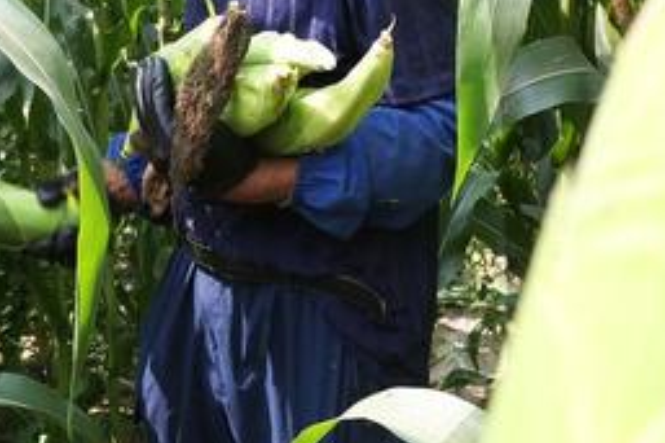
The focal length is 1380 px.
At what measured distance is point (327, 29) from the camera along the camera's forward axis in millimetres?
1681

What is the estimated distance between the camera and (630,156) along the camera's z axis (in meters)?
0.31

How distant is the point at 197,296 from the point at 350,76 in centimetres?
52

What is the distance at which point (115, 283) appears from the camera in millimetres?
2871

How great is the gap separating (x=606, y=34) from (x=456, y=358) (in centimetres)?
159

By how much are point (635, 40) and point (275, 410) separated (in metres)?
1.55

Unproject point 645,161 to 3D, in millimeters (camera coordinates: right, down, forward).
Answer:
(68, -13, 305)

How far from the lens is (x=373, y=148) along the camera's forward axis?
1.61 meters

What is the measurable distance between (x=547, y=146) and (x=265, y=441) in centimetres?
83

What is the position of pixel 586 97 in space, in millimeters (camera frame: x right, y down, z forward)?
(306, -151, 1694)

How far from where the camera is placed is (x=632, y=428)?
309mm

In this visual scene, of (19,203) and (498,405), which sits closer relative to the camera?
(498,405)

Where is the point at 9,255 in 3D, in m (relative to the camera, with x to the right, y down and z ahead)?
(-0.57, 0.06, 2.40)

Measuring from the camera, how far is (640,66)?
1.01ft

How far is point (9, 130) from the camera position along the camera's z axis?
2718mm

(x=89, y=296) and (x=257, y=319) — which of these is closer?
(x=89, y=296)

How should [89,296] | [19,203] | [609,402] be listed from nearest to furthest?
[609,402], [89,296], [19,203]

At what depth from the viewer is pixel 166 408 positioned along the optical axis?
1988 mm

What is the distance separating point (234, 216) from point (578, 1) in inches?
28.0

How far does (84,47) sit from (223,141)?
101 cm

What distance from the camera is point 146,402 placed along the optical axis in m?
2.03

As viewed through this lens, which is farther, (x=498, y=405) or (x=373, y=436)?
(x=373, y=436)

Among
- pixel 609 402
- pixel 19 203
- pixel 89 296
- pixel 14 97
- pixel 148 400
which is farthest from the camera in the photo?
pixel 14 97
